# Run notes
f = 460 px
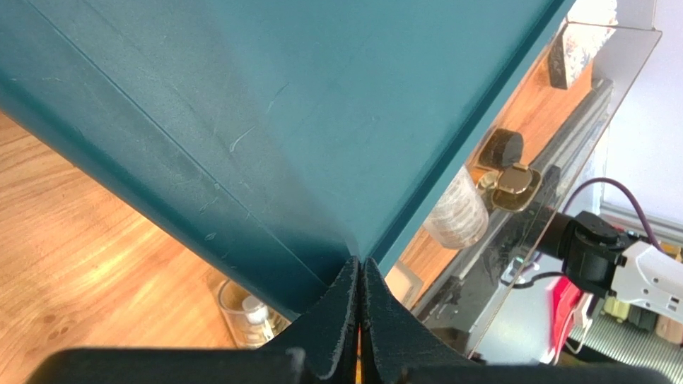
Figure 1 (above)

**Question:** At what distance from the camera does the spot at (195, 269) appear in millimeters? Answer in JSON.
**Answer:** {"answer_mm": 298}

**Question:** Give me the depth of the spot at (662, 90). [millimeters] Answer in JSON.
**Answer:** {"answer_mm": 707}

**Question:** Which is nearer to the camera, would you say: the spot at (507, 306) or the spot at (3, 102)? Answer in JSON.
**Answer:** {"answer": "spot at (3, 102)"}

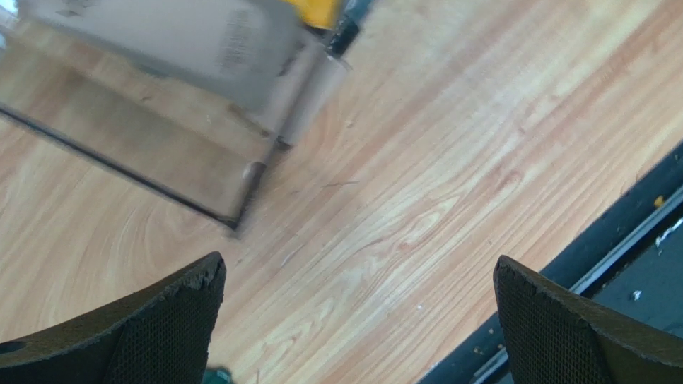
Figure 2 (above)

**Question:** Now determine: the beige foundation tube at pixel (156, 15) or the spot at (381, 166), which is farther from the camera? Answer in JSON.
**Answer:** {"answer": "spot at (381, 166)"}

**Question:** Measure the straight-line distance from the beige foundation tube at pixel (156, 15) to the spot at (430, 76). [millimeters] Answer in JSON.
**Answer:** {"answer_mm": 153}

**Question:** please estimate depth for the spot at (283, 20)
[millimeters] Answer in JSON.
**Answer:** {"answer_mm": 141}

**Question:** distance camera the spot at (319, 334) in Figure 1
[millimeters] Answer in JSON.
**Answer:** {"answer_mm": 85}

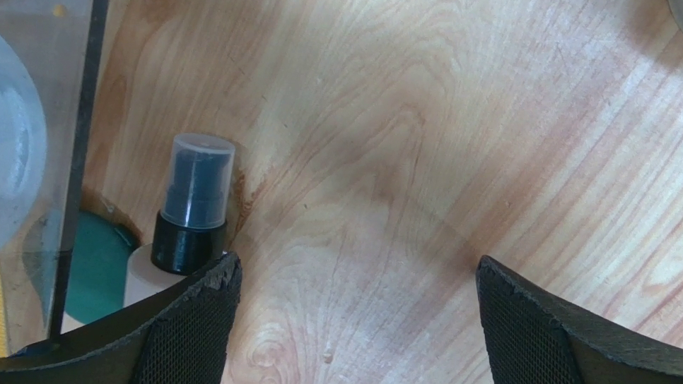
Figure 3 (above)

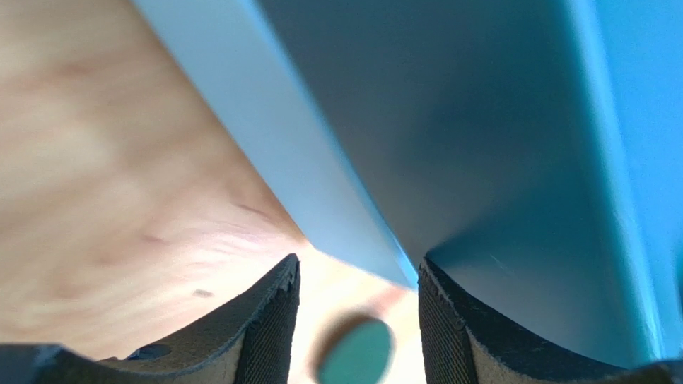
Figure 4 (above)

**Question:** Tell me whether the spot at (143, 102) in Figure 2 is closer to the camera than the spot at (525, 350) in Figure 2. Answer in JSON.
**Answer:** {"answer": false}

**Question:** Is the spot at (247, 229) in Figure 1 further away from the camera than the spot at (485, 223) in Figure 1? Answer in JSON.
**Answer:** {"answer": false}

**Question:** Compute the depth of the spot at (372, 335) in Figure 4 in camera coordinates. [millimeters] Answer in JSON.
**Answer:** {"answer_mm": 267}

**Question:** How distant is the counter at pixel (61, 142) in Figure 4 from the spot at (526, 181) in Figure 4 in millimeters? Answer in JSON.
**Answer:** {"answer_mm": 159}

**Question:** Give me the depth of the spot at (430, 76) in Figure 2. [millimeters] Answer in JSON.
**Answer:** {"answer_mm": 245}

